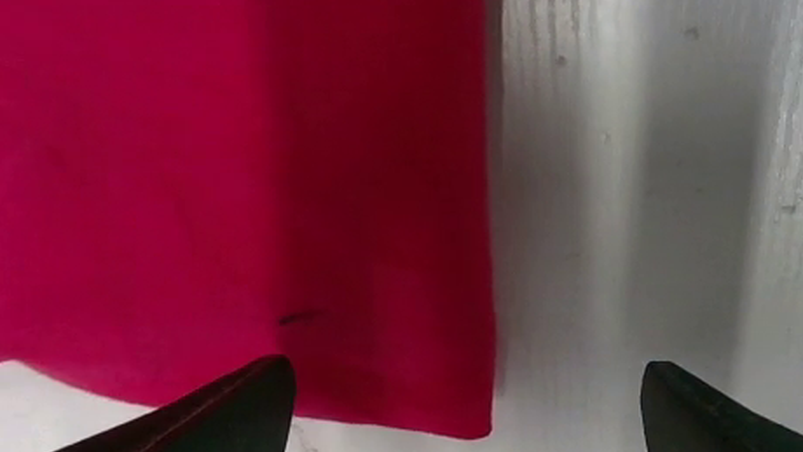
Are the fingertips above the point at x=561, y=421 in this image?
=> Yes.
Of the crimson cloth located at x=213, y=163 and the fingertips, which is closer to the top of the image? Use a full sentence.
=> The crimson cloth located at x=213, y=163 is closer to the top edge than the fingertips.
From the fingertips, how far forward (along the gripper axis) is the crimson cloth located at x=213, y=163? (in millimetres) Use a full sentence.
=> Along the gripper's pointing direction, the crimson cloth lies ahead of the fingertips by 34 mm.
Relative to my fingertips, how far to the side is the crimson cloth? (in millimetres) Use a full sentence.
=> Measured left/right from the fingertips, the crimson cloth sits 55 mm to the left.
